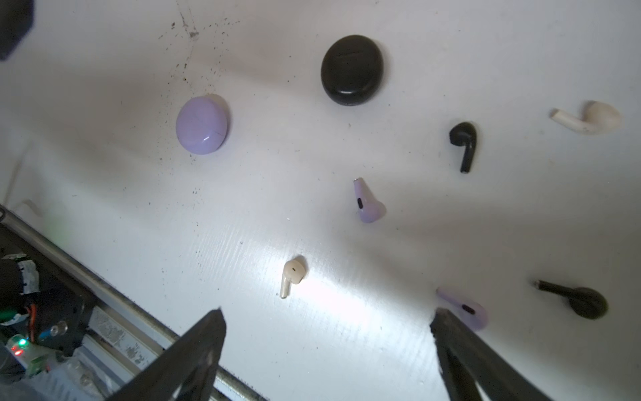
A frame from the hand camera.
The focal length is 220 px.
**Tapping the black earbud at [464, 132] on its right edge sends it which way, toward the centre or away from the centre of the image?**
toward the centre

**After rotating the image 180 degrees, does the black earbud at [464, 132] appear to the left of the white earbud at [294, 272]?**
yes

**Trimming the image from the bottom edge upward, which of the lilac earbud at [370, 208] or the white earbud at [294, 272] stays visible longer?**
the lilac earbud

